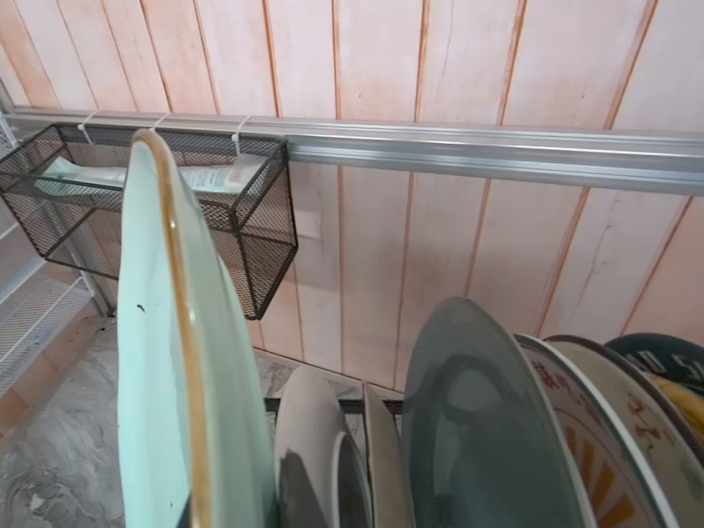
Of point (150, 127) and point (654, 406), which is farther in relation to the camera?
point (150, 127)

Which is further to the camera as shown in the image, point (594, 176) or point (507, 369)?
point (594, 176)

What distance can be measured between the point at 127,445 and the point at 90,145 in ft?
1.428

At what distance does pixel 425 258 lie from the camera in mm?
509

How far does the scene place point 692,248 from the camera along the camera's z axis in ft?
1.424

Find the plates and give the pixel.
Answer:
(473, 444)

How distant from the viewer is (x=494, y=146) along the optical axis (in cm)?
37.1

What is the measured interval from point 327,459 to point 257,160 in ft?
0.853

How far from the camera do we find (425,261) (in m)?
0.512

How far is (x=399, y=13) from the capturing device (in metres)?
0.359

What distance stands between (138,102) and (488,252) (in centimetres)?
43.3

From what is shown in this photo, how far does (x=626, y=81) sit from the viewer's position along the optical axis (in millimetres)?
363

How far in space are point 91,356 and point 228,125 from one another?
506 millimetres

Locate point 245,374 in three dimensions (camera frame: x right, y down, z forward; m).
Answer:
(-0.022, 0.021, 0.082)

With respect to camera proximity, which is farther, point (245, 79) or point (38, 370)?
point (38, 370)

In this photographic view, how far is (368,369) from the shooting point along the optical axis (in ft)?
2.152

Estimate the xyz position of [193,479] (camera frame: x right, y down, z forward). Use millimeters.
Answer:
(-25, 32, 63)

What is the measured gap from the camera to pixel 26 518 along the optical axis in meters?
0.486
